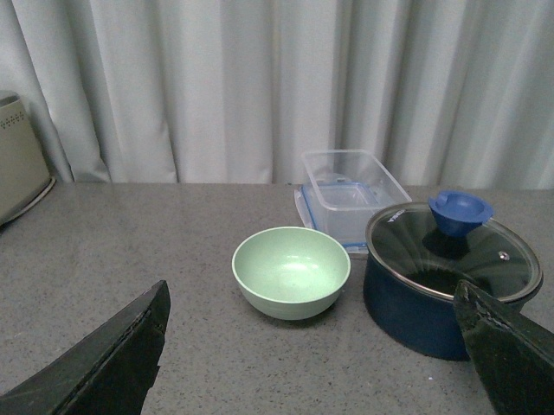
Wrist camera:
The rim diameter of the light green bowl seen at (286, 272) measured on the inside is 12.9 cm.
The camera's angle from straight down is 60°.
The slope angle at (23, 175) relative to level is 86°.
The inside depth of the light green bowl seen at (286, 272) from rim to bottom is 5.3 cm.
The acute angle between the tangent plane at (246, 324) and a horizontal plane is 0°.
